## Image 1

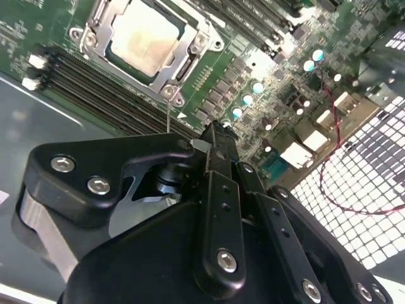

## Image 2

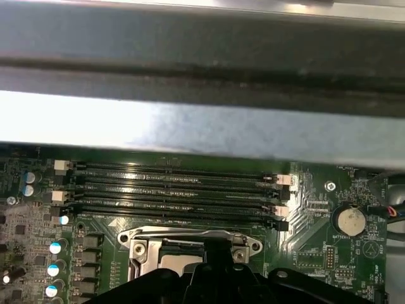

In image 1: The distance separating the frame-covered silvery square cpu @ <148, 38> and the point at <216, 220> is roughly 0.156 m.
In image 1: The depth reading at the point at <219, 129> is 0.153 m.
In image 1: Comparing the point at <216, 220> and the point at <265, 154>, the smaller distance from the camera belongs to the point at <216, 220>.
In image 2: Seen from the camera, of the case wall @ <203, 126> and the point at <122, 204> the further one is the point at <122, 204>.
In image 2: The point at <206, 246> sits 0.145 m from the camera.
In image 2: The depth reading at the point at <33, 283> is 0.175 m.
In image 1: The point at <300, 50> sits 0.191 m from the camera.
